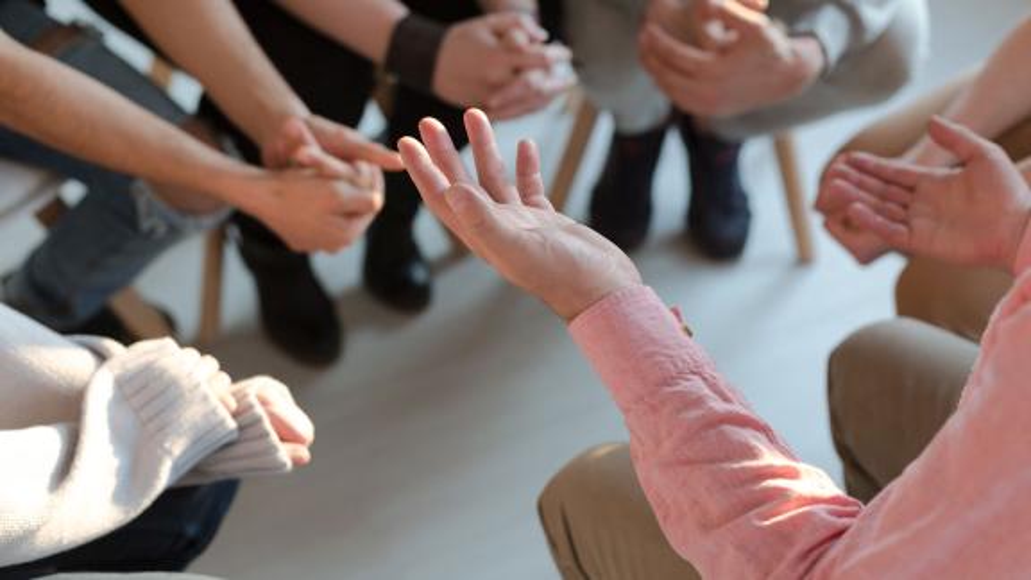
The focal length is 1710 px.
Q1. Checking: how far is point (15, 444) from the black boot at (292, 299)? (in meters)
A1. 0.80 m

Q2. Which of these two is further from the camera: the black ankle boot at (715, 194), the sleeve cuff at (636, 344)?
A2. The black ankle boot

Q3. Is point (15, 444) located more distant from the camera compared to the black boot at (292, 299)? Reply YES or NO.
A3. NO

Q4. Let me know the depth of point (373, 308). (in meters)
A4. 2.44 m

